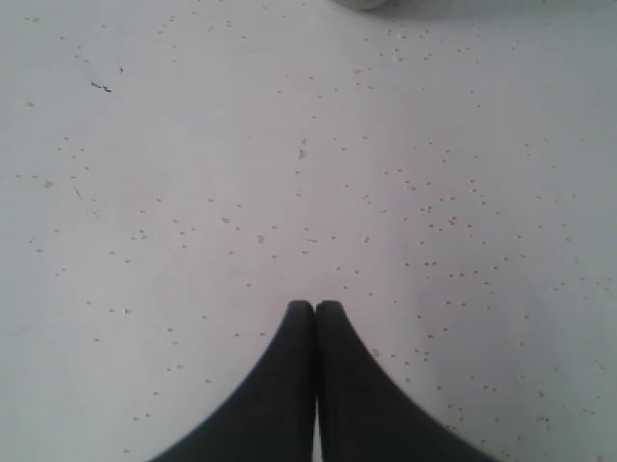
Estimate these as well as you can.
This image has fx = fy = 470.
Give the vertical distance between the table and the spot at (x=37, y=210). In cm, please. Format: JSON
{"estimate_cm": 0.0}
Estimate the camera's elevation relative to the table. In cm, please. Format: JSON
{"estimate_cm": 27.5}
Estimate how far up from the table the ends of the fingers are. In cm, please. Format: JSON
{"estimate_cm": 15.1}
